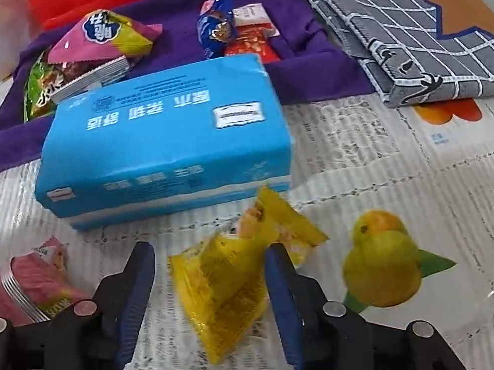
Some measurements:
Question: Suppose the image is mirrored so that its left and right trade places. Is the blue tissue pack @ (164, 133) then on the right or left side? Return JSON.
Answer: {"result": "right"}

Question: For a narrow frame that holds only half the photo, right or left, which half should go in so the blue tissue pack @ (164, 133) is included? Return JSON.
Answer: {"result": "left"}

